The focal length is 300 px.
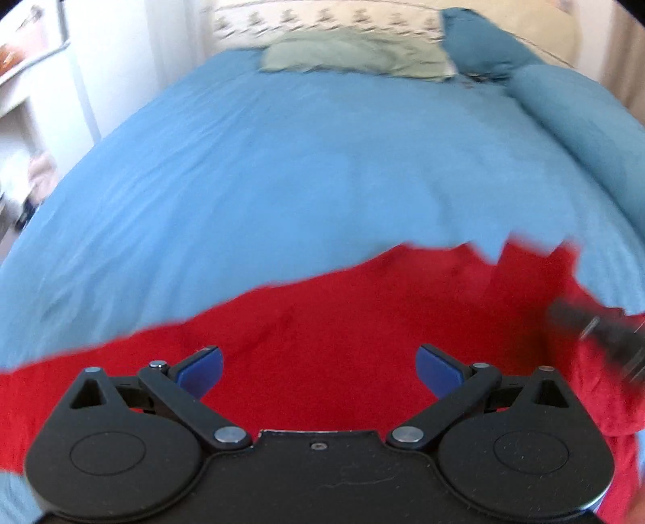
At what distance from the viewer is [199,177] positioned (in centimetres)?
39.8

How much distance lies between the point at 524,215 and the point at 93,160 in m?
0.780

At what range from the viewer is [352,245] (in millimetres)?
321

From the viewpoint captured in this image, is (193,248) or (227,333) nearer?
(227,333)

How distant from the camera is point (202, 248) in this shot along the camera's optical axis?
1.032 ft

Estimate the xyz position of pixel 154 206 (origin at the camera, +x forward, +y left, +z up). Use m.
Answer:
(0.359, 0.234, 0.103)

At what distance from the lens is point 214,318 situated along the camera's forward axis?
0.257 metres

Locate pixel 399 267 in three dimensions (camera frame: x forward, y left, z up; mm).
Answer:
(296, -76, 15)

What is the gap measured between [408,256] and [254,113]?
18.44 inches

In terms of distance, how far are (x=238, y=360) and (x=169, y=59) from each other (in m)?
1.320

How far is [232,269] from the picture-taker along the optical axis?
0.298 metres

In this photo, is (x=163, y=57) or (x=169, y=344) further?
(x=163, y=57)

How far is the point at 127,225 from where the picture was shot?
335 millimetres

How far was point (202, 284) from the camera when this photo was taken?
0.936ft

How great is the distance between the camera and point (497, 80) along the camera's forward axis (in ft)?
2.700

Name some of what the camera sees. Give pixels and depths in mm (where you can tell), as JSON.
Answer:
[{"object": "patterned cream pillow", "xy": [322, 20]}, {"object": "pale green pillow", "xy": [350, 56], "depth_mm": 724}, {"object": "red knit garment", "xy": [343, 322], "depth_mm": 260}, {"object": "blue bed sheet", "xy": [281, 161], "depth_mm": 424}, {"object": "bunched blue duvet", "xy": [576, 117]}]

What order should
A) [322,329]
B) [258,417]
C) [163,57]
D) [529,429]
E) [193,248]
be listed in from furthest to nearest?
[163,57], [193,248], [322,329], [258,417], [529,429]

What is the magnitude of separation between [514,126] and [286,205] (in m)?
0.656
